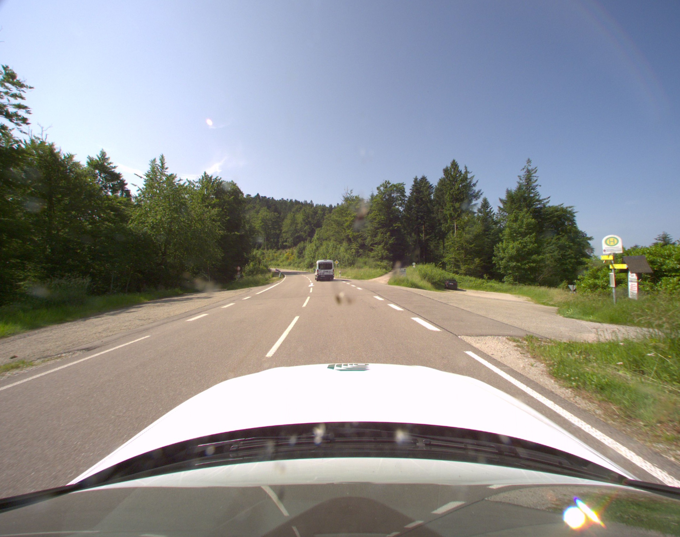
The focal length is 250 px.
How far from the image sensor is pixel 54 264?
2256cm

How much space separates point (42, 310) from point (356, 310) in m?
15.1

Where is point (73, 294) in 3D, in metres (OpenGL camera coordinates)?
(-15.25, -1.54, -14.33)

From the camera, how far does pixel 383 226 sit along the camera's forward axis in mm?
63650

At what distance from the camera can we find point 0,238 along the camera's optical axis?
17.9 metres

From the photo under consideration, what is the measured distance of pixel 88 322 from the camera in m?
10.1

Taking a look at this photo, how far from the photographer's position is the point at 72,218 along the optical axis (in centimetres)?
2313

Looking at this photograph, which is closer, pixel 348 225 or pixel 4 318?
pixel 4 318

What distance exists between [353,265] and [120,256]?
130 feet

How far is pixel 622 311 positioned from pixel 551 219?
61.7 m

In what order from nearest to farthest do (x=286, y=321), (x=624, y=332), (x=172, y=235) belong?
(x=624, y=332) < (x=286, y=321) < (x=172, y=235)

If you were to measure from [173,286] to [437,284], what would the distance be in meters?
36.8

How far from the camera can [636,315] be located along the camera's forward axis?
140 inches

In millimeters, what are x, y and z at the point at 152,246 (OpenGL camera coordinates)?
(-22617, 2368, -29966)

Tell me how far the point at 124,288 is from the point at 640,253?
126 ft

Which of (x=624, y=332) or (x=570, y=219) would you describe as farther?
(x=570, y=219)

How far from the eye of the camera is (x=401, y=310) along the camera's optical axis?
29.4 ft

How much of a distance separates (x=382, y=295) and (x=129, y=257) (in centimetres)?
2561

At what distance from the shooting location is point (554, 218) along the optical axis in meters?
56.3

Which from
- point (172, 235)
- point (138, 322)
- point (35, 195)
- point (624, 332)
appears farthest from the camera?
point (172, 235)

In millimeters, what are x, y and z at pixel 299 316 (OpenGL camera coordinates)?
(-1455, -1572, -8175)

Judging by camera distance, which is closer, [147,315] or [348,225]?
[147,315]

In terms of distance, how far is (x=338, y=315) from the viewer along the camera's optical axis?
8.22m
